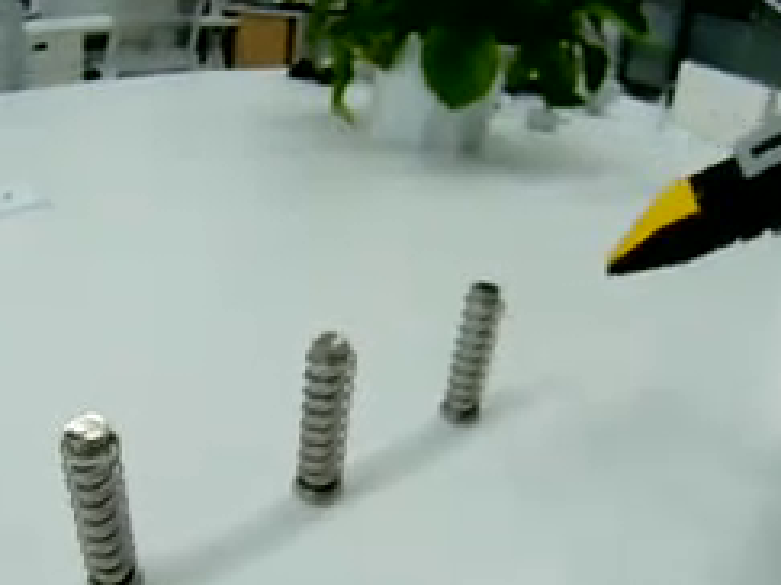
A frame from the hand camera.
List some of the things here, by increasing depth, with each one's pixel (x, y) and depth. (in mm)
- silver metal spring: [326, 390], 214 mm
- silver metal spring: [483, 306], 256 mm

